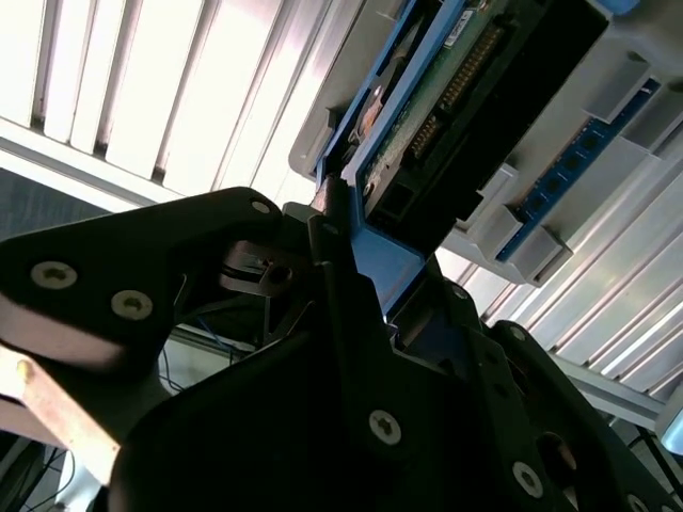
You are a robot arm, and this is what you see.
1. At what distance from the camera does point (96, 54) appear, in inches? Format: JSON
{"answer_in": 9.9}
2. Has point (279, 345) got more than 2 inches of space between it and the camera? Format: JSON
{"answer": true}
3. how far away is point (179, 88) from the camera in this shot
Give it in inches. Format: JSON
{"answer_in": 10.3}
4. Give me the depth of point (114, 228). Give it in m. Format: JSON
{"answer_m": 0.081}
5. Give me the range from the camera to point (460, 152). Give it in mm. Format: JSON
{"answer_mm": 108}
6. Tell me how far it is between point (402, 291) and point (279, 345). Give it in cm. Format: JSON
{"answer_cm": 5.8}
